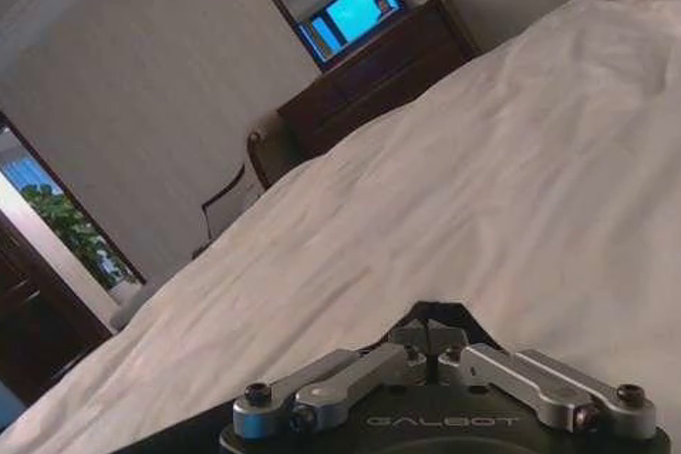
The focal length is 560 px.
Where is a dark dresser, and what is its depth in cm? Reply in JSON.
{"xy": [421, 47], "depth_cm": 303.7}
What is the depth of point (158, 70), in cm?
388.8
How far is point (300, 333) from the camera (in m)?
0.507
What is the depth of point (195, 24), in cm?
371.7
